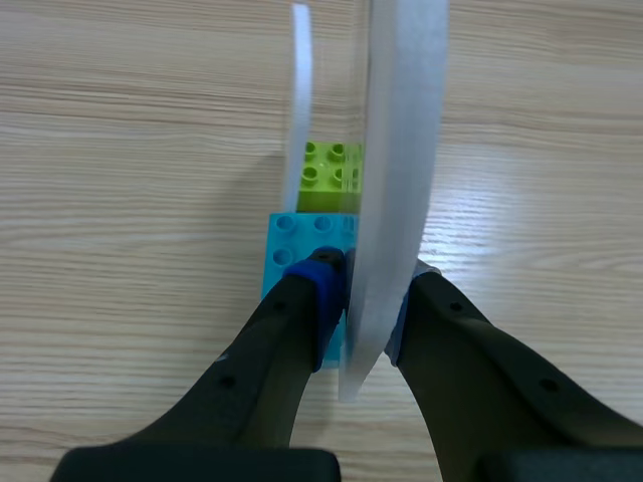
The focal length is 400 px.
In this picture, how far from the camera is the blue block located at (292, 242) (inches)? 8.2 inches
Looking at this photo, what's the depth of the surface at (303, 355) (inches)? 4.9 inches
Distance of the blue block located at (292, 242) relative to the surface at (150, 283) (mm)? 73 millimetres
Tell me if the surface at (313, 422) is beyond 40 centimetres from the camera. no
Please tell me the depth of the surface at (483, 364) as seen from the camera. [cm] 9.2 centimetres
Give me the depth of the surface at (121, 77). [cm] 24.3 centimetres
